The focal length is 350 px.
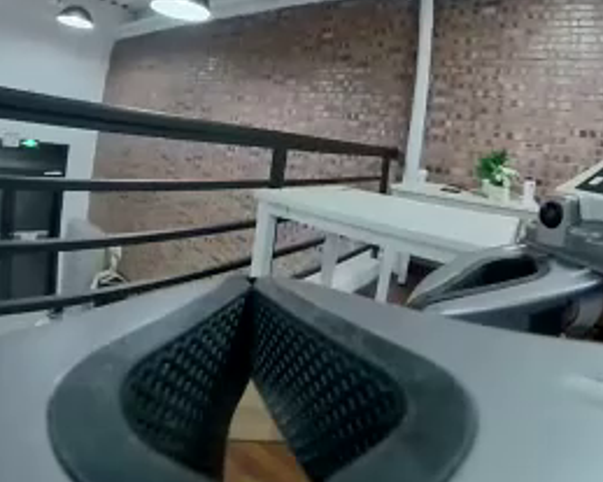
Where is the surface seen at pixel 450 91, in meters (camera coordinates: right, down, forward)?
(1.229, -1.109, 2.576)

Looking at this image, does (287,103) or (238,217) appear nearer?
(287,103)

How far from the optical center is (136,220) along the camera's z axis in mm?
5191

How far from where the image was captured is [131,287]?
112.8 centimetres

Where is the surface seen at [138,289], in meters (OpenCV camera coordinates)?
(-0.536, 0.188, 1.150)

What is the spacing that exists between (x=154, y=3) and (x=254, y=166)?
2042 millimetres

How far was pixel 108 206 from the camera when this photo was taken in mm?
5623

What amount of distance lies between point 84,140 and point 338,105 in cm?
471.2

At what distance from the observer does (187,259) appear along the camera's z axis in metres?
4.628

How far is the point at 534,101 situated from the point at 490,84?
353 millimetres

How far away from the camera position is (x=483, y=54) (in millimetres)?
2368

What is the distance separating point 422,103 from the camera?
103.28 inches

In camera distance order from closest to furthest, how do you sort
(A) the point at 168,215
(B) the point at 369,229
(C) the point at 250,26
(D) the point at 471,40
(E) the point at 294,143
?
(B) the point at 369,229, (E) the point at 294,143, (D) the point at 471,40, (C) the point at 250,26, (A) the point at 168,215

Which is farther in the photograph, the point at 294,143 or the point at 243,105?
the point at 243,105

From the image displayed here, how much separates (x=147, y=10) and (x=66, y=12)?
181.5 cm

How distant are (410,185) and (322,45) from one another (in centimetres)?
177.1

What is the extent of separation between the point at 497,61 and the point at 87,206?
21.970 ft

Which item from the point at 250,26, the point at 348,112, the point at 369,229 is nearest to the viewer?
the point at 369,229

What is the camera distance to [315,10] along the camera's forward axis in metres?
3.031

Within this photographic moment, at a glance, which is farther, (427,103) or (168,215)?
(168,215)

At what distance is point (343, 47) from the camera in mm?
2980

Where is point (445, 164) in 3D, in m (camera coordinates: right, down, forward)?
(1.162, -0.558, 2.737)

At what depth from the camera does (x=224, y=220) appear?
13.533 ft
